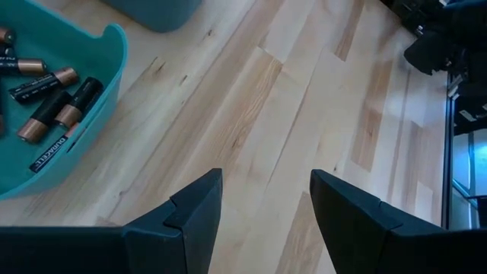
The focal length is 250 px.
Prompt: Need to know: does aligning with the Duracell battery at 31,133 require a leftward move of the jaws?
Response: yes

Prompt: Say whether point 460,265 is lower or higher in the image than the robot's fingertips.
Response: lower

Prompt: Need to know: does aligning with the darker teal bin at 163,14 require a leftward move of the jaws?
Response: yes

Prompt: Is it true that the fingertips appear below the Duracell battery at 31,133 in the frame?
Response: yes

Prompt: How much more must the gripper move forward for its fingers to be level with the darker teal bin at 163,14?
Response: ~17.1 centimetres

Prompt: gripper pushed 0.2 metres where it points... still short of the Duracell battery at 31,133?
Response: no

